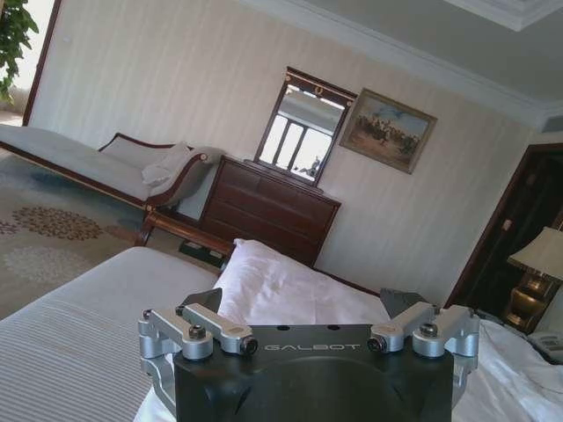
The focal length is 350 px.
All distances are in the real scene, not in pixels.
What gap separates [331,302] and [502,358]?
745 mm

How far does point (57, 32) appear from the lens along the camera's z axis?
3.351 metres

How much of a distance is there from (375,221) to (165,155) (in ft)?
7.288

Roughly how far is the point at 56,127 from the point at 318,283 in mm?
3368

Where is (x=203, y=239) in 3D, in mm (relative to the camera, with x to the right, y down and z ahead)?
(-386, 121, 1713)

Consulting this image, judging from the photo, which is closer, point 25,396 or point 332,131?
point 25,396

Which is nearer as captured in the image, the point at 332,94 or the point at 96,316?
the point at 96,316

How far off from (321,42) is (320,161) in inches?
44.70

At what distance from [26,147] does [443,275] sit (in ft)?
13.475

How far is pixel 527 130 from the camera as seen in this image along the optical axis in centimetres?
340.3

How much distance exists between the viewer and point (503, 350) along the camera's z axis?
1.540 meters

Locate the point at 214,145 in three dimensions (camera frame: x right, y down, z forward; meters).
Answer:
(-0.687, -0.706, 3.519)

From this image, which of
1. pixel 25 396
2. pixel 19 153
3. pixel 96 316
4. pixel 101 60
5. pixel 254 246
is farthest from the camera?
pixel 101 60

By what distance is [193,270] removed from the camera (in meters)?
1.591

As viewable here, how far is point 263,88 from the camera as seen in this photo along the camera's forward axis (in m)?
3.414

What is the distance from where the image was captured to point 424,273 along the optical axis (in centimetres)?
367.0

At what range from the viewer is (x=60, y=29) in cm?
334.4

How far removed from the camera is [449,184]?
3.515m

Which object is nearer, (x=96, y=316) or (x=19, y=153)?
(x=96, y=316)

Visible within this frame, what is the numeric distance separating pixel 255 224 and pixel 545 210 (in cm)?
266.4

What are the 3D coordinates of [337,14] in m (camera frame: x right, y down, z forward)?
(0.514, -1.863, 3.199)

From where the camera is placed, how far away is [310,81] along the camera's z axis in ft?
10.881

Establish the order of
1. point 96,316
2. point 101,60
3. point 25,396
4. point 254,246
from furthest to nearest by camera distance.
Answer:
point 101,60, point 254,246, point 96,316, point 25,396
